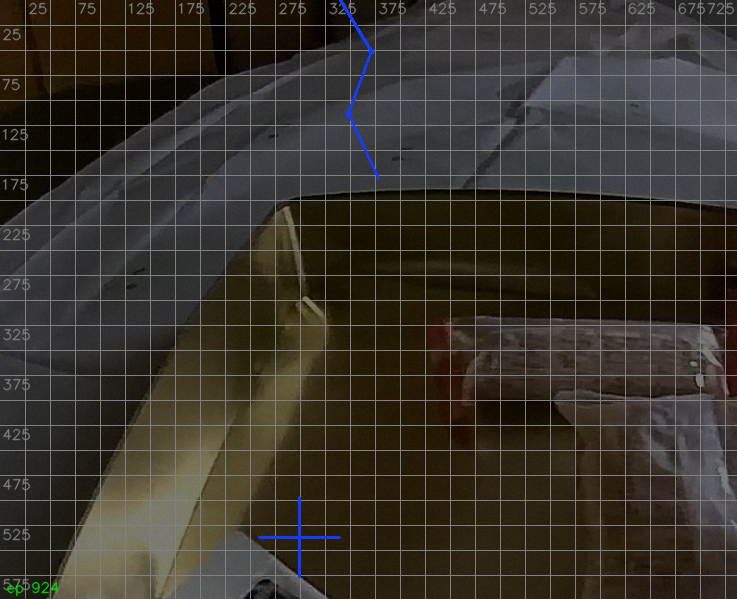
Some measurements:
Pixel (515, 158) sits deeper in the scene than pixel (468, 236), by 128 millimeters.
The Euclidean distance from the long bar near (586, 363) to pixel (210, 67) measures 1148 millimeters.
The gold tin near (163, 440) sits 225 millimeters from the camera.
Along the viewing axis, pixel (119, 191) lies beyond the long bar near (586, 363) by 257 millimeters.
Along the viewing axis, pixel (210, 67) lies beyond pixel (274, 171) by 763 millimeters.
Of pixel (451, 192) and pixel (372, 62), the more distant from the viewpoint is pixel (372, 62).
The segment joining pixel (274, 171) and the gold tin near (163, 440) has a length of 267 millimeters.
